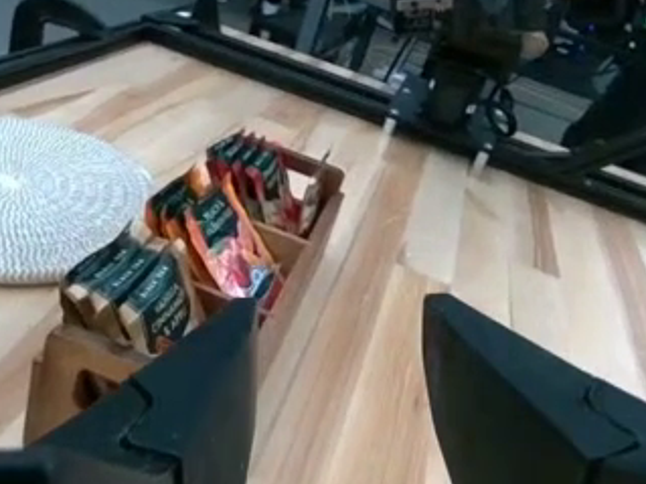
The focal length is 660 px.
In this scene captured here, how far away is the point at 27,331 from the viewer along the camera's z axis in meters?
0.315

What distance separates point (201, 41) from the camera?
2.547 feet

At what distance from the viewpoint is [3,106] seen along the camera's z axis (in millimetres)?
510

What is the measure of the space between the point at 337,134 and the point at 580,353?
33.2 centimetres

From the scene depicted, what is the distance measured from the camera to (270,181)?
1.314ft

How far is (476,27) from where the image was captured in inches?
20.96

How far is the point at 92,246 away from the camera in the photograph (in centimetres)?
37.6

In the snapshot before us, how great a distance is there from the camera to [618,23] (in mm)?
536

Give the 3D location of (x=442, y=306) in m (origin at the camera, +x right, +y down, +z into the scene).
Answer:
(0.018, 0.010, 0.102)

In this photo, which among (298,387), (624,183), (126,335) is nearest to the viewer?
(126,335)

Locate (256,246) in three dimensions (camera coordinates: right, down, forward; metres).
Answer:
(-0.037, 0.002, 0.362)

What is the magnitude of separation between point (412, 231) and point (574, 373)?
0.462 metres

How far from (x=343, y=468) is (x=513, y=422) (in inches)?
9.65

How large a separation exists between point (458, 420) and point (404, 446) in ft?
0.828

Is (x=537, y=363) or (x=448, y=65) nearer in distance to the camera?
(x=537, y=363)

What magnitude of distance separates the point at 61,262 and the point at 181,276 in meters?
0.113

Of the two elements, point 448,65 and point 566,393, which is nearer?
point 566,393

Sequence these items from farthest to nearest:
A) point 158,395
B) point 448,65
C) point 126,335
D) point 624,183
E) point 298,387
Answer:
point 624,183
point 448,65
point 298,387
point 126,335
point 158,395

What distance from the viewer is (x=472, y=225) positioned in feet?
1.927

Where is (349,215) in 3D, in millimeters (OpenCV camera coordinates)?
(20, -22, 530)

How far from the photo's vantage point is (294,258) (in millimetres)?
370

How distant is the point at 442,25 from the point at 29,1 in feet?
1.372

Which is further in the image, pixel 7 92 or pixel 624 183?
pixel 624 183
